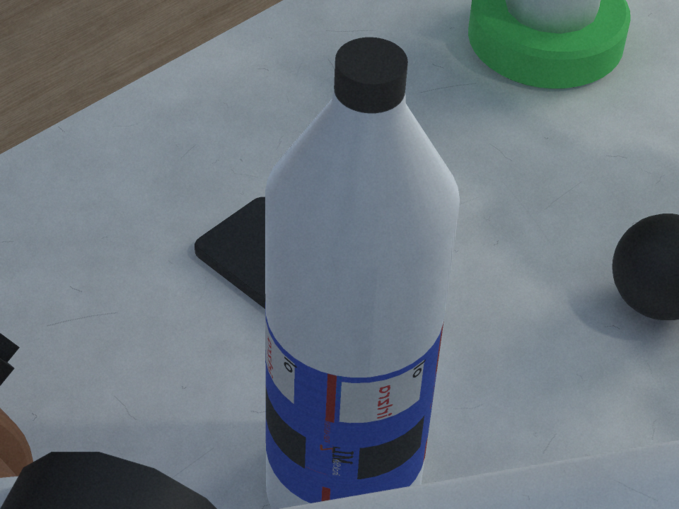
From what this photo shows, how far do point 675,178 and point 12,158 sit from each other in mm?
457

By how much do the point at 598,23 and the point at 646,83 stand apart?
0.189 feet

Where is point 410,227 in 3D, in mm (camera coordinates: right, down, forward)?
(31, -12, 624)

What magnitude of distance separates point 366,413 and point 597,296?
0.907 ft

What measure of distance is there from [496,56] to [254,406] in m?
0.350

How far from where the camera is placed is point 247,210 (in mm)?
958

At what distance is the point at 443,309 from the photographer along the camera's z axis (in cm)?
69.2

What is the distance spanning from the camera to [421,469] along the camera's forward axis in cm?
79.1

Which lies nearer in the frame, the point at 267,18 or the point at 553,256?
the point at 553,256

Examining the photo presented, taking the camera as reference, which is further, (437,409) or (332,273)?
(437,409)

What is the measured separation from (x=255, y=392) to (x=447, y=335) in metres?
0.127

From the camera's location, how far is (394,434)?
725mm

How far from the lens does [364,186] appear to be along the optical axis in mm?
613

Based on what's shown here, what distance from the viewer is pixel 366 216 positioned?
61.7 centimetres

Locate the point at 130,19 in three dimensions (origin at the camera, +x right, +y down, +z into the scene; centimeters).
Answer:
(-34.3, -38.6, 238.2)

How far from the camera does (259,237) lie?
0.941m

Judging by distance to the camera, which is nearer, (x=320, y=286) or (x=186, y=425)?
(x=320, y=286)

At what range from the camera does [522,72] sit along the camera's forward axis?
1.054 m

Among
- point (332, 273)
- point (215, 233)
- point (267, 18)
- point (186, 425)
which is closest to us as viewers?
point (332, 273)

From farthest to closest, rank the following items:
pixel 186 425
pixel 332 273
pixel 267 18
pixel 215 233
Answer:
1. pixel 267 18
2. pixel 215 233
3. pixel 186 425
4. pixel 332 273

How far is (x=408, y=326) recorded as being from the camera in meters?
0.664

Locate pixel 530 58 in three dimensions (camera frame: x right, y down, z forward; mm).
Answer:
(137, -141, 1043)

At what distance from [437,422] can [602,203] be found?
8.71 inches
